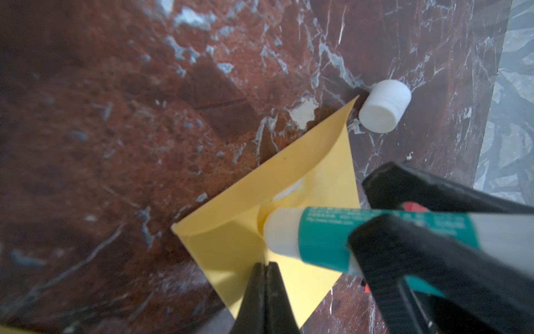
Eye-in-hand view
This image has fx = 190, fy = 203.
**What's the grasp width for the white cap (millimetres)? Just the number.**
23

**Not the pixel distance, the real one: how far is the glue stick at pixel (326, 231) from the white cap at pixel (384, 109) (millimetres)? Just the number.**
85

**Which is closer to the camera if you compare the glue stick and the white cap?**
glue stick

